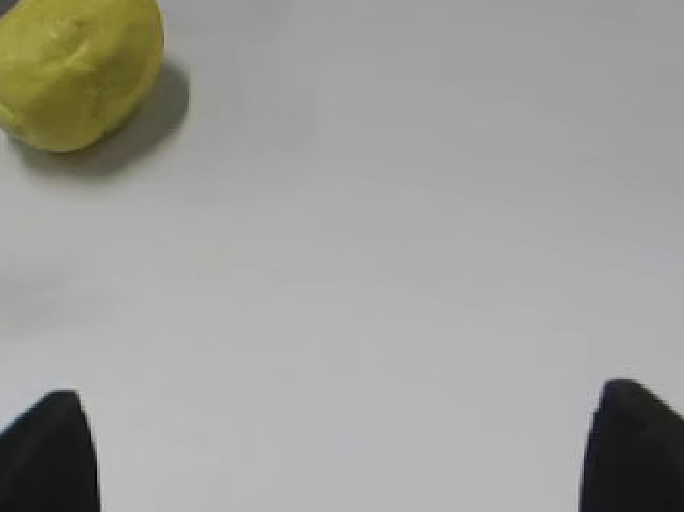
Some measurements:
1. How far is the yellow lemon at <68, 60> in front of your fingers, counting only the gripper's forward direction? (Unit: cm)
32.4 cm.
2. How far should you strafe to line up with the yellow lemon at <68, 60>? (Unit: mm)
118 mm to the left.
